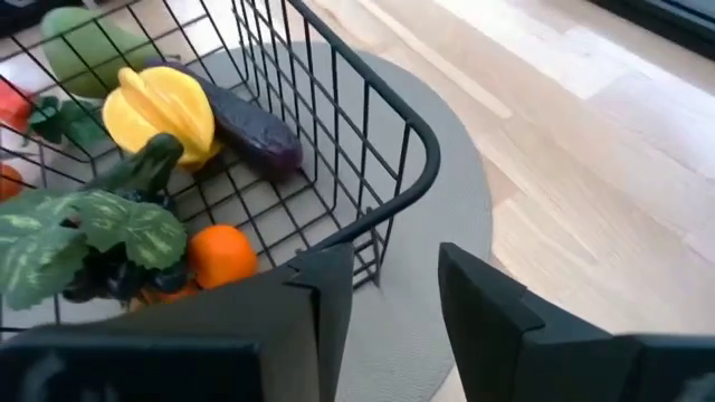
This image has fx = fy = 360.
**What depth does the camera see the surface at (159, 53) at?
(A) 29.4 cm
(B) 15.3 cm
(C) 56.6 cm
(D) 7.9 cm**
A

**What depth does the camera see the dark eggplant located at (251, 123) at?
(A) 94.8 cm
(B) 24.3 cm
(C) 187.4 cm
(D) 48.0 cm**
B

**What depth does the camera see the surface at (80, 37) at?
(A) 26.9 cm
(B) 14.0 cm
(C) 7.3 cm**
A

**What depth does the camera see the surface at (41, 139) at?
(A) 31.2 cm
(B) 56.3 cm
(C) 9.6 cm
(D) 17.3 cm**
A

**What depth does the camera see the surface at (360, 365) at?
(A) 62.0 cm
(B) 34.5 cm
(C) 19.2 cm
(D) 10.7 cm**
C

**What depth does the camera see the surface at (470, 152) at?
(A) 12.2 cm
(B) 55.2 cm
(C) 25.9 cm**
C

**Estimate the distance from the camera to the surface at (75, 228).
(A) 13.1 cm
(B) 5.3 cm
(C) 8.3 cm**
A

